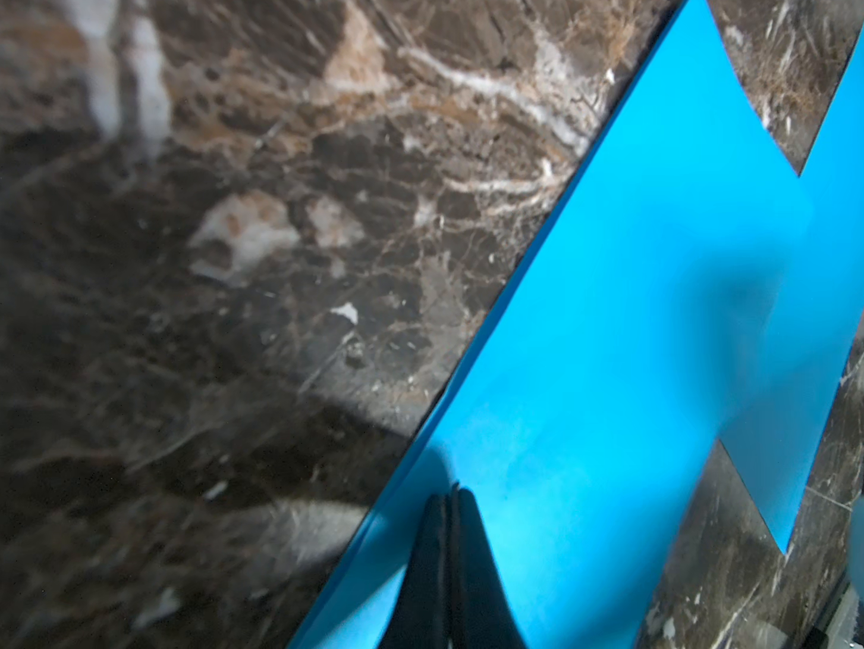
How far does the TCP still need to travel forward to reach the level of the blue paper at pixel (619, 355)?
Around 4.4 cm.

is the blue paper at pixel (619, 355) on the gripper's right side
Yes.

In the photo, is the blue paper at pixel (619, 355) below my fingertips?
No.

